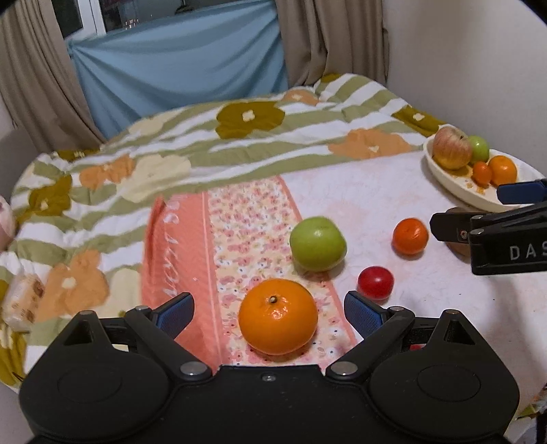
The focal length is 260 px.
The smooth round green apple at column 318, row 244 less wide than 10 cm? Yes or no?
yes
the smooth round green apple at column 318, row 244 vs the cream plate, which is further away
The cream plate, by depth.
